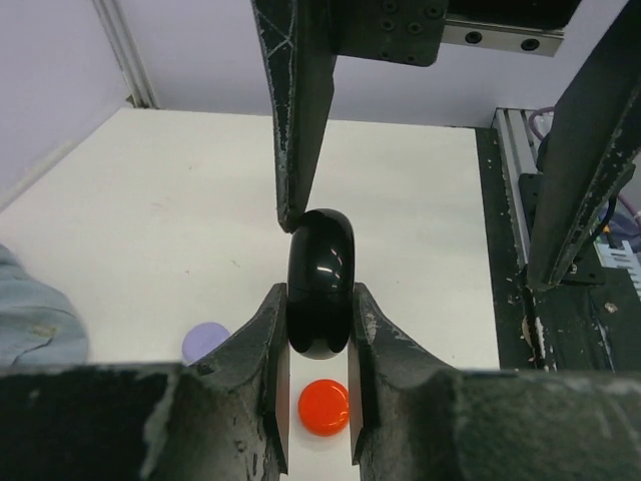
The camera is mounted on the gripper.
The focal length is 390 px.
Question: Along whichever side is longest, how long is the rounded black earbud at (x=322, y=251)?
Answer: Approximately 1.8 inches

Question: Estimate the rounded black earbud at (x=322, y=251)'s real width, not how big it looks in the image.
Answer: Approximately 0.8 inches

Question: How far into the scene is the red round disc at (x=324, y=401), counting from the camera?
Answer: Approximately 13.7 inches

